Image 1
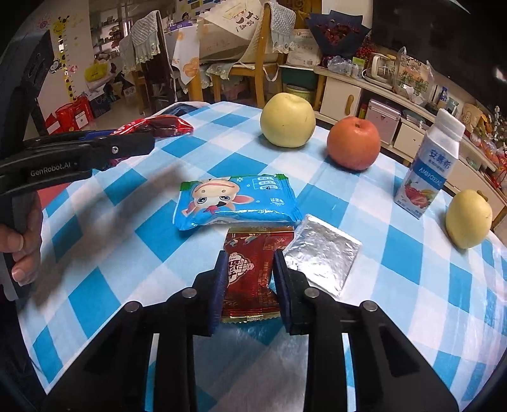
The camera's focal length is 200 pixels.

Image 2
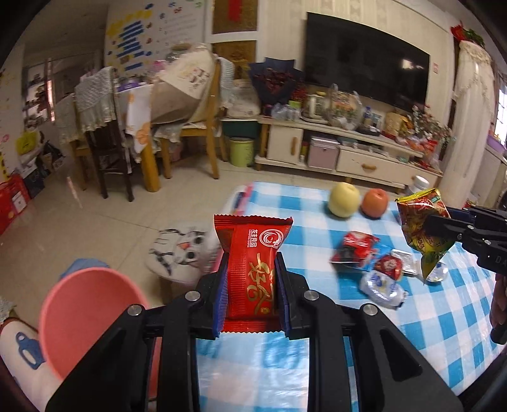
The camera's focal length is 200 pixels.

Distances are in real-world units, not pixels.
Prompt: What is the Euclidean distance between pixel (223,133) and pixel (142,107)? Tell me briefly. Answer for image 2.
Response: Estimated: 29.8 inches.

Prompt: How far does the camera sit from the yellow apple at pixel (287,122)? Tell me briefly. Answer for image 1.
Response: Somewhere near 9.1 inches.

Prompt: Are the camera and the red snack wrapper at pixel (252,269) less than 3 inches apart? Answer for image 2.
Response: No

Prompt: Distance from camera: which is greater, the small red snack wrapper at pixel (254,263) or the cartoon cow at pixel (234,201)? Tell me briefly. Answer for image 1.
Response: The cartoon cow is farther.

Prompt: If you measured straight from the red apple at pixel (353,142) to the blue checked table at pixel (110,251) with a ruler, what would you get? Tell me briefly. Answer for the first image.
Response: Approximately 11.9 inches.

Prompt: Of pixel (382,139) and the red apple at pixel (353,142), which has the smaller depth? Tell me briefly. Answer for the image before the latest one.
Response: the red apple at pixel (353,142)

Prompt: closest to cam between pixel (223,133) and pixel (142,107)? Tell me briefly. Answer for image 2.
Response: Pretty sure it's pixel (142,107).

